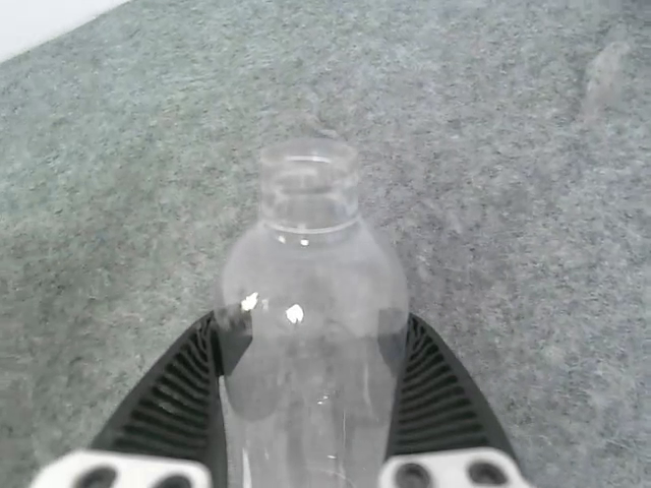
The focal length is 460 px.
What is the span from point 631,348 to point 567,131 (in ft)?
0.36

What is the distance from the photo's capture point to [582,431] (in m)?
0.17

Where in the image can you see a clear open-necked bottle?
[310,316]

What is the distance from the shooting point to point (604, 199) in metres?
0.21

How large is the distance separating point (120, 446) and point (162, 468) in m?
0.01

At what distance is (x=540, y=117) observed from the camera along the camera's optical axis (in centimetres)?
24.1

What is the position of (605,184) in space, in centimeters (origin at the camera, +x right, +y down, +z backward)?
(12.8, -2.9, -21.8)

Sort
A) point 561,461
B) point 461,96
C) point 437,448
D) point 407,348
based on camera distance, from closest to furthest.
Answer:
point 437,448 → point 407,348 → point 561,461 → point 461,96

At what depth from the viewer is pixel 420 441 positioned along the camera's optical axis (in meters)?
0.09

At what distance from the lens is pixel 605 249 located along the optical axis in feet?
0.67

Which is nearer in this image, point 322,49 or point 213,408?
point 213,408

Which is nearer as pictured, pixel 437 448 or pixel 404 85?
pixel 437 448

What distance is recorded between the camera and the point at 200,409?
10.0cm

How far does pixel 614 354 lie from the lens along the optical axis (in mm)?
185

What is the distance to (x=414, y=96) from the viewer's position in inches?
10.16

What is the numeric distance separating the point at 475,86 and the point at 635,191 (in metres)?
0.10

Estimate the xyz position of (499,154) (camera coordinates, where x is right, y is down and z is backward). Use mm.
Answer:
(84, -46, -234)
